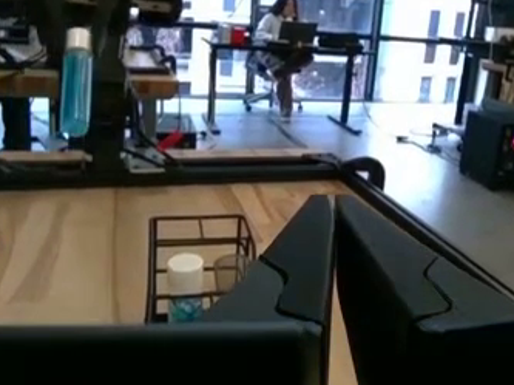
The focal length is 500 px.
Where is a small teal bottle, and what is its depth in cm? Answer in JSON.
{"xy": [77, 56], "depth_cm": 38.6}
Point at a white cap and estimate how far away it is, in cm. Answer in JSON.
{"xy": [184, 265], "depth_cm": 32.4}
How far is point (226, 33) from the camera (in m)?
4.295
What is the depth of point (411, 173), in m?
3.373
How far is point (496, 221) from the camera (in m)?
2.772
